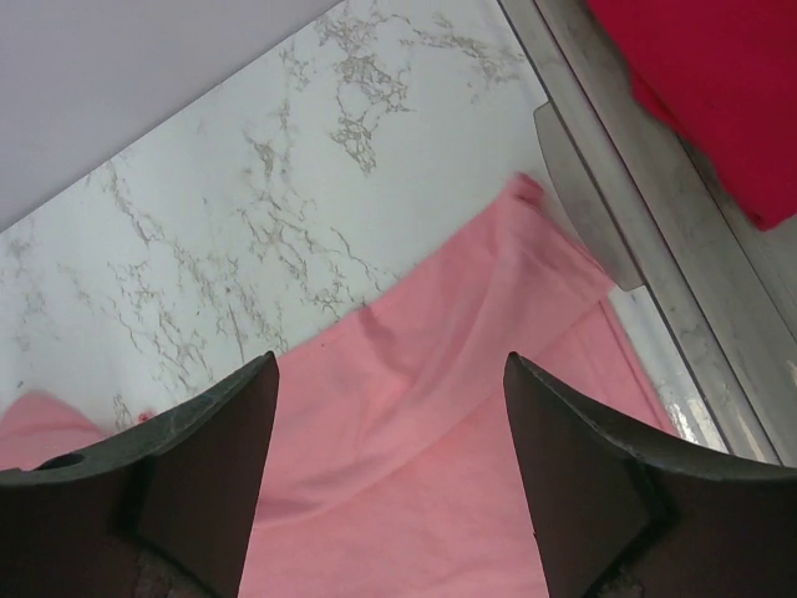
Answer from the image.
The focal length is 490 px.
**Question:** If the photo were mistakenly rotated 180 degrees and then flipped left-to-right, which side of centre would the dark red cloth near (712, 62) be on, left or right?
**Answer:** right

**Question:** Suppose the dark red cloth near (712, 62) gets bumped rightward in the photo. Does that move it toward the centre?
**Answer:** no

